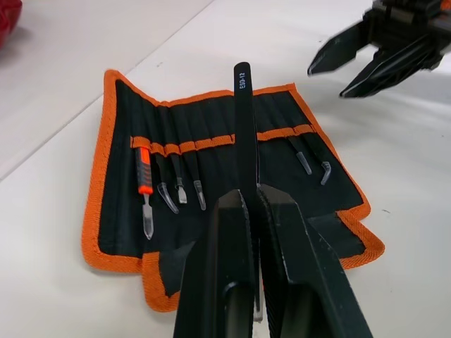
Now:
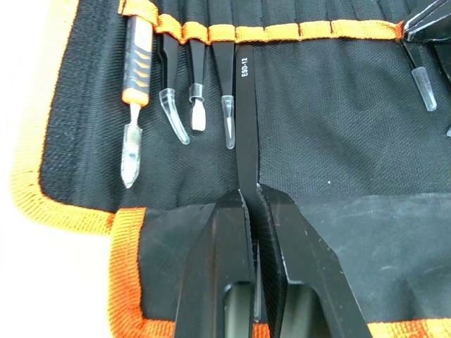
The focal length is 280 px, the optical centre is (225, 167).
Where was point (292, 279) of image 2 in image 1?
on the gripper
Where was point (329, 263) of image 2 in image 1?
on the gripper
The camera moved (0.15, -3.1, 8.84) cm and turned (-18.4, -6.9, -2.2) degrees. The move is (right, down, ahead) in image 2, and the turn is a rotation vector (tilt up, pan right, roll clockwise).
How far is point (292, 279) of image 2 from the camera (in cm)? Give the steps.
In image 1: it moves with the camera, so can't triangulate
Estimated depth: about 5.7 cm
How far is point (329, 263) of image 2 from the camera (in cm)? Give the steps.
In image 1: it moves with the camera, so can't triangulate
Estimated depth: about 6.1 cm
